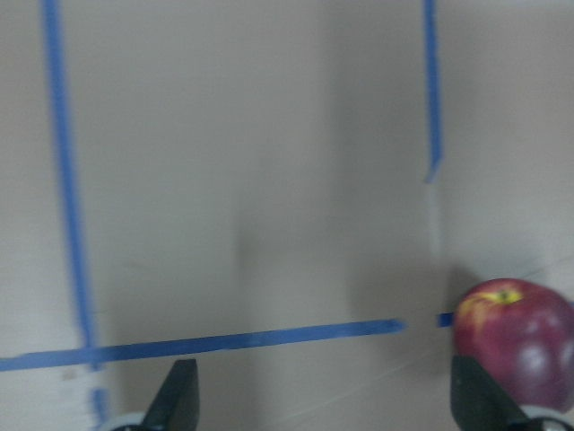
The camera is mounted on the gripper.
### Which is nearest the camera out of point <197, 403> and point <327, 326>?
point <197, 403>

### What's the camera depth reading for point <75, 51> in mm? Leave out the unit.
271

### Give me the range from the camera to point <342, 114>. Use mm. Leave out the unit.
297

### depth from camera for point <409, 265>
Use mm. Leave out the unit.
310

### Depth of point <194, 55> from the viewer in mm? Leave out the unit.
281

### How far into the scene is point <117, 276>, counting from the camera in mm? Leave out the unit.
283

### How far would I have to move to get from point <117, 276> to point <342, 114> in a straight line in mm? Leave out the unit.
193

